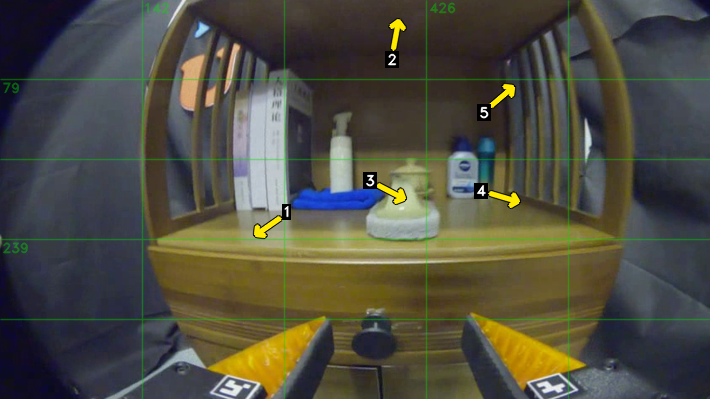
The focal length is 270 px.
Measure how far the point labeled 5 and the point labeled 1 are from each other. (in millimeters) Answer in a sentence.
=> I get 554 mm.
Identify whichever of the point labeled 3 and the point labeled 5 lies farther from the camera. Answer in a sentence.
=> That would be the point labeled 5.
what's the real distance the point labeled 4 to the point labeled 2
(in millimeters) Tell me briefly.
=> Somewhere around 443 mm.
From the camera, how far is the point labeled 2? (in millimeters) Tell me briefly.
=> 359 mm from the camera.
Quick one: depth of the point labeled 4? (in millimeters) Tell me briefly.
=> Depth: 453 mm.
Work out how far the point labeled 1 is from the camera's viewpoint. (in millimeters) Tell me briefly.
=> Close to 289 mm.
